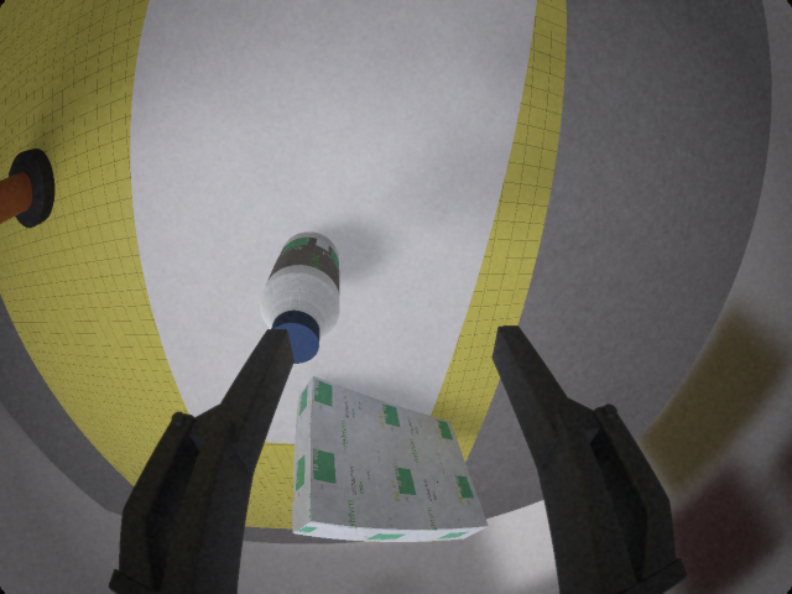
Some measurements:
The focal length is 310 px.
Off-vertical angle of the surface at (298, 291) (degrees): 32°
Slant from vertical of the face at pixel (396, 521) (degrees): 0°
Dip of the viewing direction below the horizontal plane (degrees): 58°
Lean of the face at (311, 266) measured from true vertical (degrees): 0°
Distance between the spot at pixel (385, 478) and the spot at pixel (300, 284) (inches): 8.7 inches
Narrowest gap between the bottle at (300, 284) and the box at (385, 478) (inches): 4.6 inches
